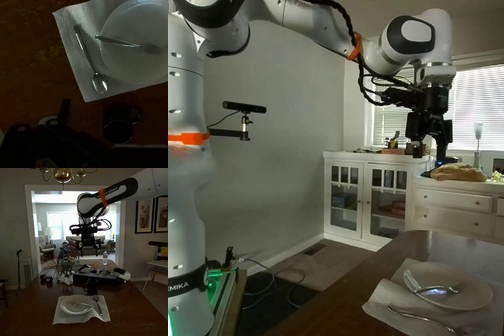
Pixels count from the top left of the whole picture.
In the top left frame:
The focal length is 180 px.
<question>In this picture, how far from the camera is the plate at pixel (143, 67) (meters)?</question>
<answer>0.501</answer>
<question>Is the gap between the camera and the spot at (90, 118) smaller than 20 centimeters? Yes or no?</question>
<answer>no</answer>
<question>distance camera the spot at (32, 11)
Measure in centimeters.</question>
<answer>48.1</answer>
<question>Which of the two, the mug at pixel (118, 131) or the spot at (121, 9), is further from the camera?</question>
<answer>mug at pixel (118, 131)</answer>
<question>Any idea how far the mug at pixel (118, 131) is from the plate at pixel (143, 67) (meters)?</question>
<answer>0.194</answer>
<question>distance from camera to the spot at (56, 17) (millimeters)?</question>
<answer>479</answer>
